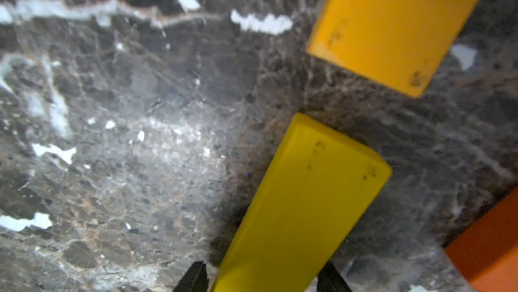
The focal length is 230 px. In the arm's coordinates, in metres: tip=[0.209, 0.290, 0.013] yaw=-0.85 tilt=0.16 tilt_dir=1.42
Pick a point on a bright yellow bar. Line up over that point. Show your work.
Bright yellow bar: at (292, 224)
Going straight down, the gripper lands at: (261, 270)
Error right in the image ≈ 0.011 m
Error up in the image ≈ 0.032 m
Image right, in the arm's axes = (cos(yaw), sin(yaw)) = (cos(-0.85), sin(-0.85)) = (0.660, -0.751)
Image up, in the arm's axes = (-sin(yaw), cos(yaw)) = (0.751, 0.660)
Move = error right × image right + error up × image up = 0.011 × (0.660, -0.751) + 0.032 × (0.751, 0.660) = (0.031, 0.013) m
New position = tip + move = (0.209, 0.290) + (0.031, 0.013) = (0.240, 0.303) m
Length of the move = √(0.031² + 0.013²) = 0.034 m
Lined up before moving (within 0.02 m)? 0.034 ≥ 0.02, so no
